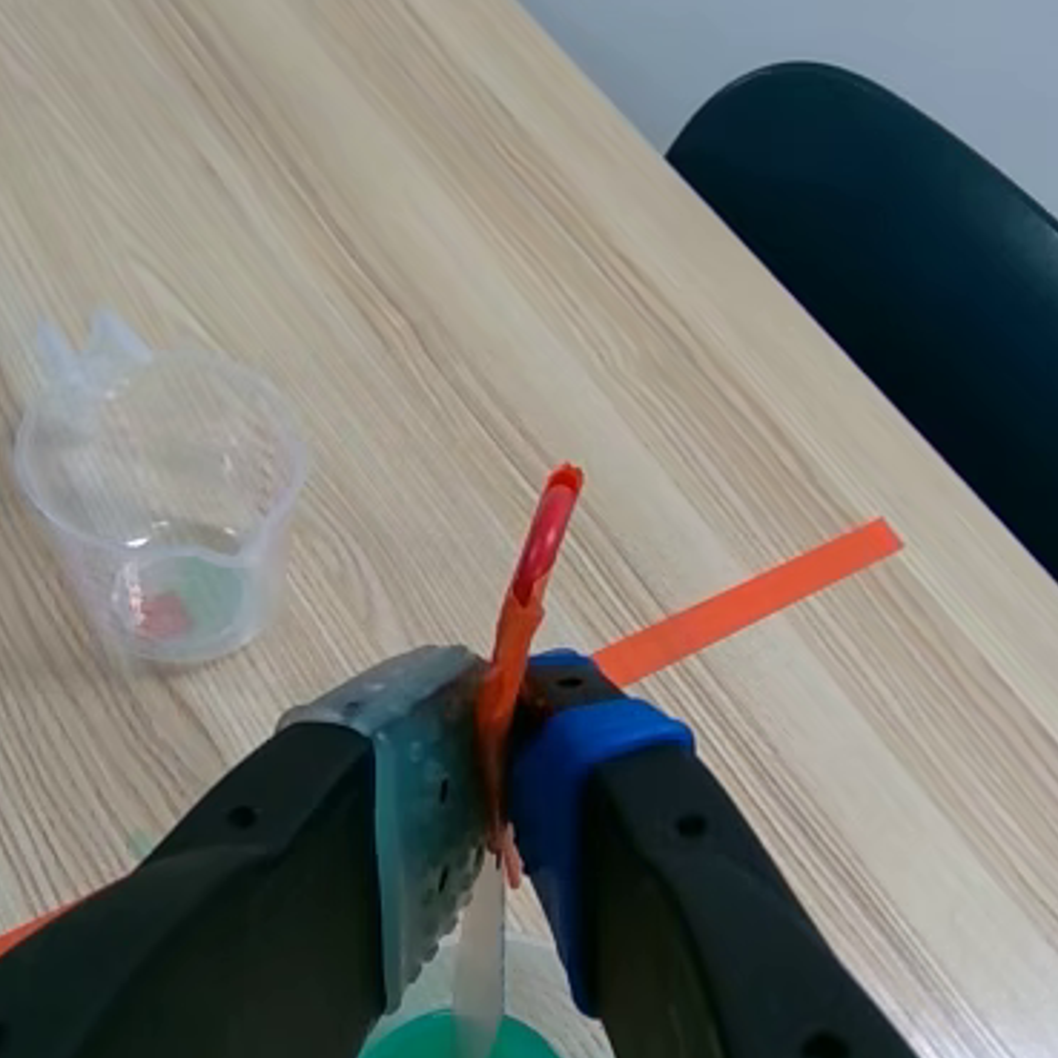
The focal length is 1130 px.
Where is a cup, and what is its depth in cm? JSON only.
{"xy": [159, 457], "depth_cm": 47.5}
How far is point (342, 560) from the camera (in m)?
0.472
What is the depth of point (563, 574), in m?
0.497
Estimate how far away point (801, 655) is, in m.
0.507
